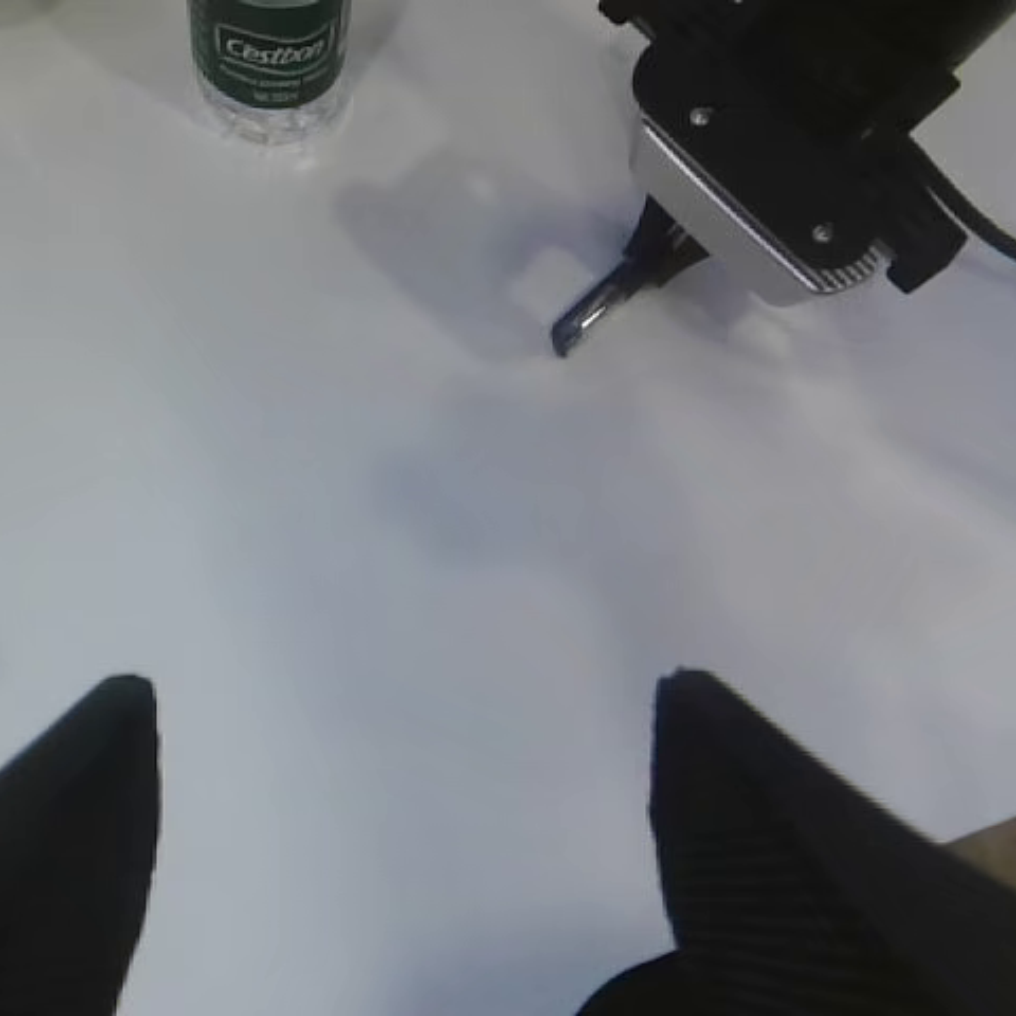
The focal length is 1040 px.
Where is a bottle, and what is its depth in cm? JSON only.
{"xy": [267, 53], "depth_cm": 37.1}
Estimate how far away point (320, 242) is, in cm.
41.1
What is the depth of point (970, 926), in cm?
7.0
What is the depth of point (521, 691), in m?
0.364
